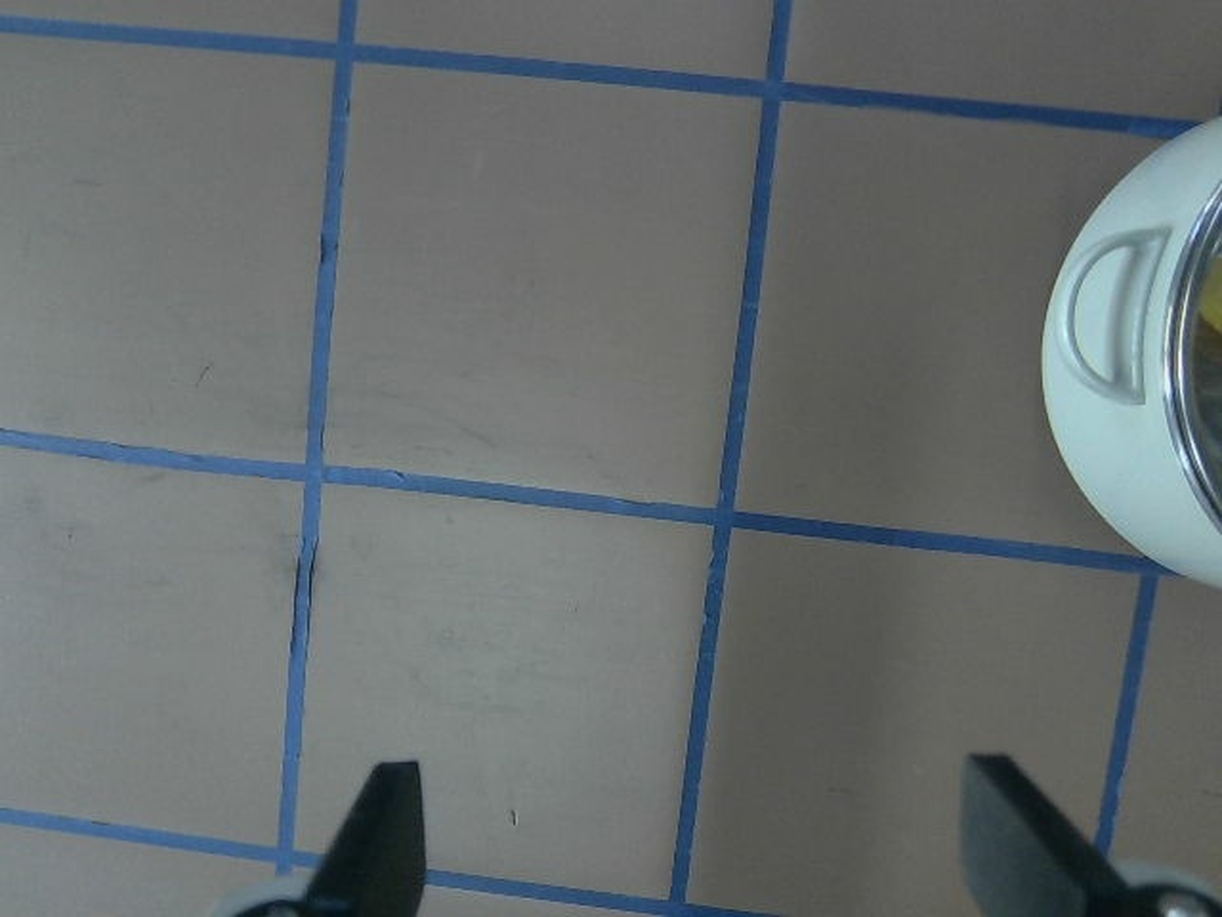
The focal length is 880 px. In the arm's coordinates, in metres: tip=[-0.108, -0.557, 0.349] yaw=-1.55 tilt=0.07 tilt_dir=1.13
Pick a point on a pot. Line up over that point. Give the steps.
Pot: at (1135, 310)
Going straight down, the gripper lands at: (676, 516)
Error right in the image: about 0.192 m
Error up in the image: about 0.103 m
Image right, in the arm's axes = (cos(yaw), sin(yaw)) = (cos(-1.55), sin(-1.55)) = (0.021, -1.000)
Image up, in the arm's axes = (-sin(yaw), cos(yaw)) = (1.000, 0.021)
Move = error right * image right + error up * image up = 0.192 * (0.021, -1.000) + 0.103 * (1.000, 0.021) = (0.107, -0.190) m
Goal = tip + move = (-0.108, -0.557) + (0.107, -0.190) = (-0.001, -0.747) m
Length of the move = sqrt(0.107^2 + (-0.190)^2) = 0.218 m
Lined up to begin with (within 0.02 m)? 0.218 >= 0.02, so no
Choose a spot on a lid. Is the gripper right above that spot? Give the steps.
Lid: at (1194, 367)
Going straight down, the gripper lands at: (676, 516)
Error right in the image: about 0.209 m
Error up in the image: about 0.079 m
Image right, in the arm's axes = (cos(yaw), sin(yaw)) = (cos(-1.55), sin(-1.55)) = (0.021, -1.000)
Image up, in the arm's axes = (-sin(yaw), cos(yaw)) = (1.000, 0.021)
Move = error right * image right + error up * image up = 0.209 * (0.021, -1.000) + 0.079 * (1.000, 0.021) = (0.083, -0.207) m
Goal = tip + move = (-0.108, -0.557) + (0.083, -0.207) = (-0.025, -0.764) m
Length of the move = sqrt(0.083^2 + (-0.207)^2) = 0.223 m
Lined up (within 0.02 m)? 0.223 >= 0.02, so no
